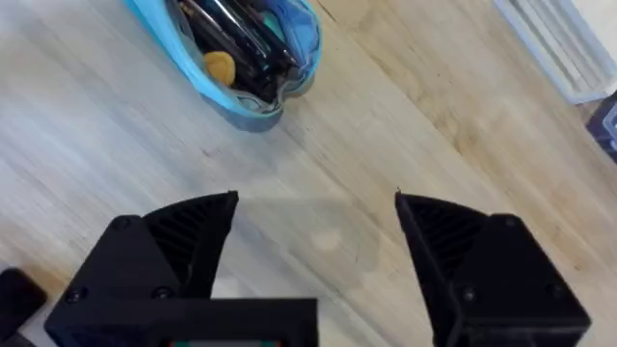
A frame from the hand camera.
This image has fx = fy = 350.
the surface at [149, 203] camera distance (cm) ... 36.4
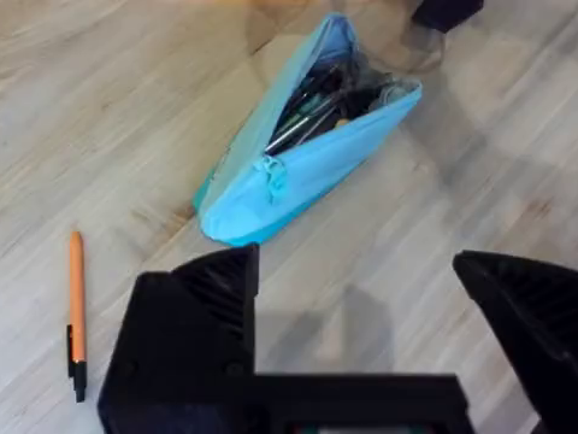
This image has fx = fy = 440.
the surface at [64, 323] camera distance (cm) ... 37.2
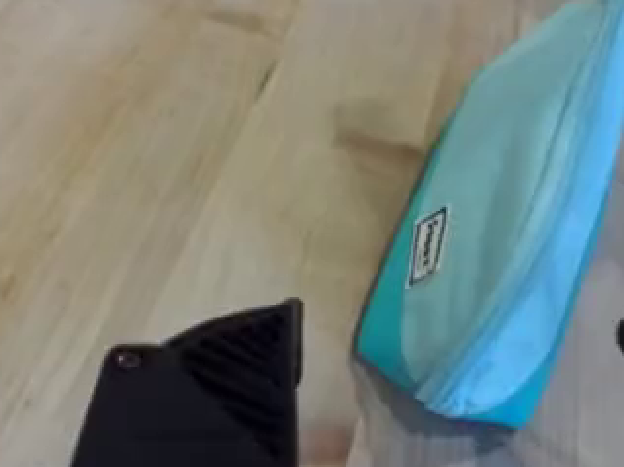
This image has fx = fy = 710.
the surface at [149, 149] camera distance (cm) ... 33.5
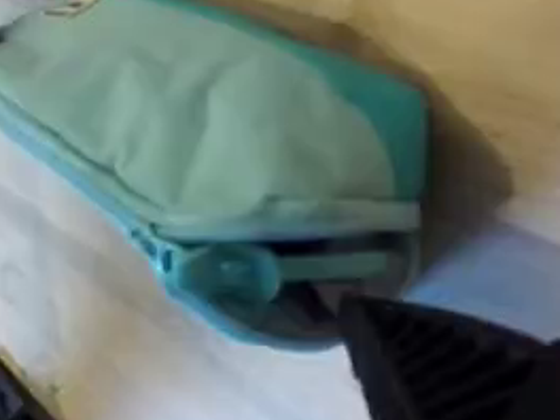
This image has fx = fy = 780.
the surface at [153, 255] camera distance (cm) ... 21.4
